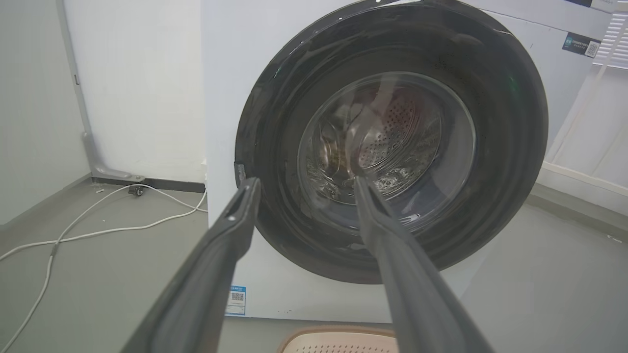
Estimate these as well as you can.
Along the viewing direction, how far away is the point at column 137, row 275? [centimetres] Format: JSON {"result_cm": 72.2}
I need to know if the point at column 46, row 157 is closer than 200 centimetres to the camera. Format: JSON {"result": true}
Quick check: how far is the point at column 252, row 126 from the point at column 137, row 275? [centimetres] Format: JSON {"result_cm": 69.6}
